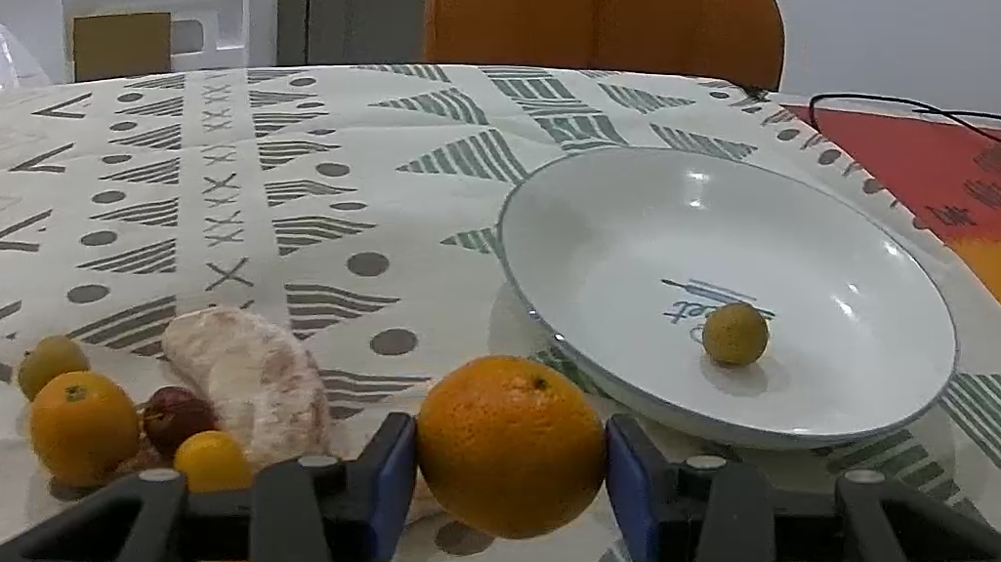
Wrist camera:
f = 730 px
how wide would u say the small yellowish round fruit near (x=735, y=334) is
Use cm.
around 2.9 centimeters

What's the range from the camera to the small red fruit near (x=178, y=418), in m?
around 0.212 meters

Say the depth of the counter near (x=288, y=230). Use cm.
around 32.0 centimeters

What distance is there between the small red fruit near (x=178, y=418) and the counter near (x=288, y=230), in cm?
around 12.6 centimeters

